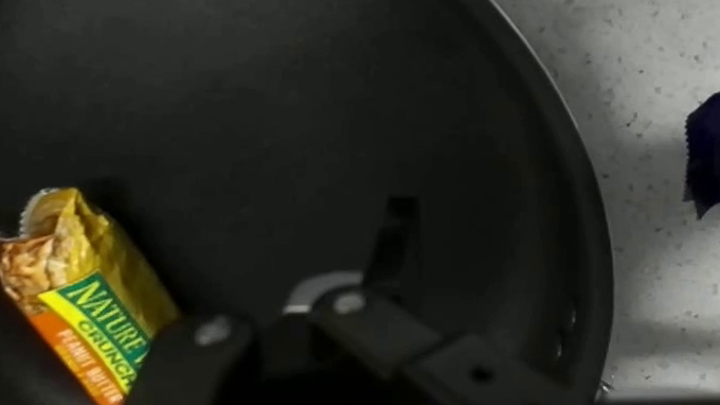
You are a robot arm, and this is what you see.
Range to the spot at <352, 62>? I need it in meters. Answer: 0.258 meters
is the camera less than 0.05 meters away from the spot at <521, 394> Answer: no
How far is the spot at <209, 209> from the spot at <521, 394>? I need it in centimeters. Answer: 22.3 centimeters
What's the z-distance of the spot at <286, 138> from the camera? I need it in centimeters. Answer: 27.7 centimeters
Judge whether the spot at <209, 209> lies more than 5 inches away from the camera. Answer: yes
